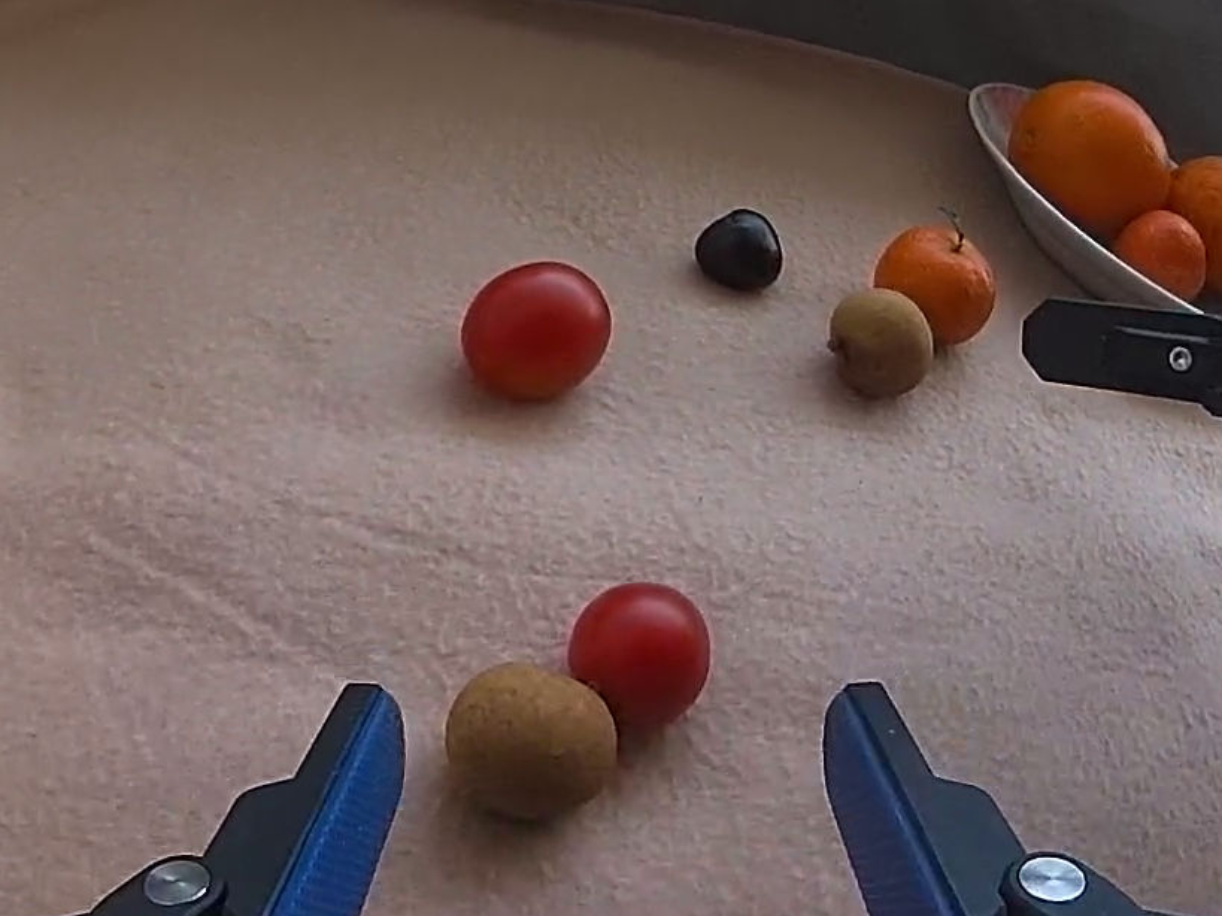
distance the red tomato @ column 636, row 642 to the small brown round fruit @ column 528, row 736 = 3 centimetres.
